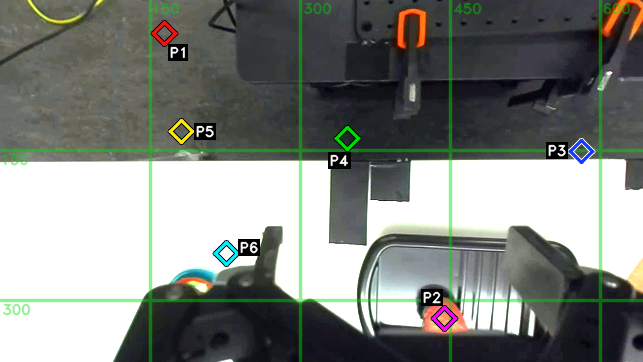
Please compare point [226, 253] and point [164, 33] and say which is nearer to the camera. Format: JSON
{"estimate": "point [226, 253]"}
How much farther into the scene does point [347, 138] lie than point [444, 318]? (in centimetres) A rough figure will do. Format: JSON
{"estimate_cm": 92}
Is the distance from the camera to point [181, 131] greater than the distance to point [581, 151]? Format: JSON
{"estimate": true}
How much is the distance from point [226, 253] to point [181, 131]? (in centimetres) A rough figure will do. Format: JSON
{"estimate_cm": 104}
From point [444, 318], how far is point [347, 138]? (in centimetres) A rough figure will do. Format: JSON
{"estimate_cm": 97}
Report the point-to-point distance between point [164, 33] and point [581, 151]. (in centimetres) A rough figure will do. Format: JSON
{"estimate_cm": 143}
